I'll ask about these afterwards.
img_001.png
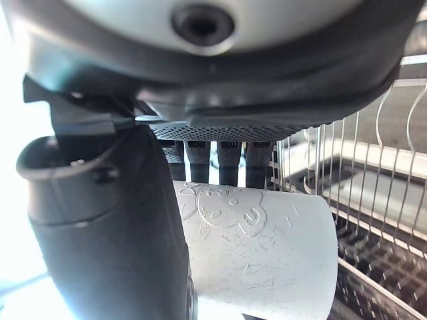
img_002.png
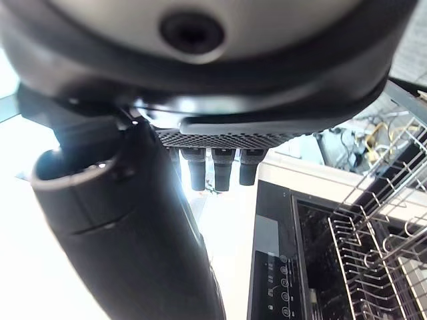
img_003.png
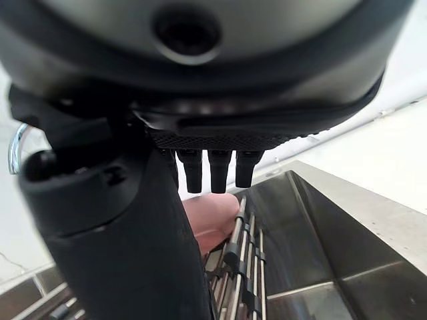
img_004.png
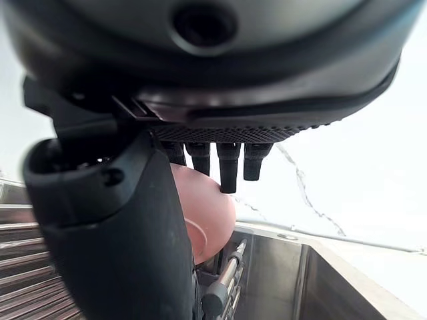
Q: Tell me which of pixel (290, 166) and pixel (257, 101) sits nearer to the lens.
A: pixel (257, 101)
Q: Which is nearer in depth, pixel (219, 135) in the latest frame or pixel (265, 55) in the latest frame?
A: pixel (265, 55) in the latest frame
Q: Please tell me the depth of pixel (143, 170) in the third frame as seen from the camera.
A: 5.5 centimeters
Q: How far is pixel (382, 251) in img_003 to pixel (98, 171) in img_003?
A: 13.2 centimeters
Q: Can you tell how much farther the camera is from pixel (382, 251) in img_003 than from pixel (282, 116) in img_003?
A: 4.5 centimeters
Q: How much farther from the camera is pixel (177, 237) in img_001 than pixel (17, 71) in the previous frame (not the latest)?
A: 2.3 centimeters
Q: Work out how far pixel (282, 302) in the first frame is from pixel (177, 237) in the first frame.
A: 5.1 centimeters
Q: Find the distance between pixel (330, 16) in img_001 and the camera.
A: 4.0 centimeters
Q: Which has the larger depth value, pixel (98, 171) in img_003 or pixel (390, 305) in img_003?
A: pixel (390, 305) in img_003
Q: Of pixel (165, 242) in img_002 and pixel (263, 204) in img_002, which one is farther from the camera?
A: pixel (263, 204) in img_002
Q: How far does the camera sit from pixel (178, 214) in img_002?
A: 6.7 centimeters
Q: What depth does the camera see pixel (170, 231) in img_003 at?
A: 6.2 centimeters
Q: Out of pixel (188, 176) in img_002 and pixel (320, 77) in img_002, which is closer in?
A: pixel (320, 77) in img_002
